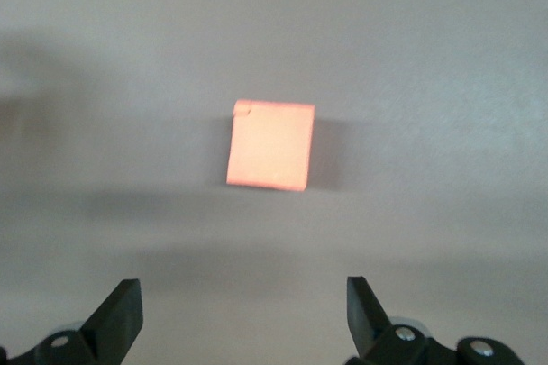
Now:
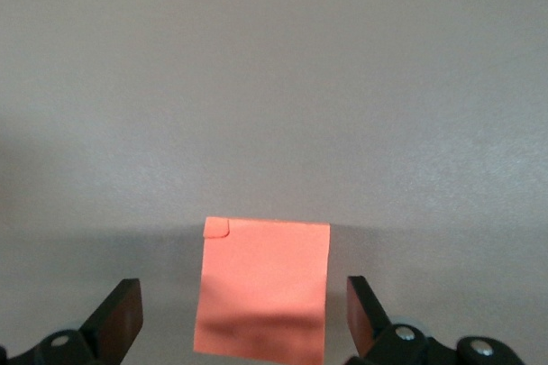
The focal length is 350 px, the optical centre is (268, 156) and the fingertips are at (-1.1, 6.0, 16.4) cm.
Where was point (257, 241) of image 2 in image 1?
[268, 117]
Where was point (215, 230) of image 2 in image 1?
[242, 109]
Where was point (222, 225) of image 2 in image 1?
[246, 105]
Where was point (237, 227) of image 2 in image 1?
[256, 107]
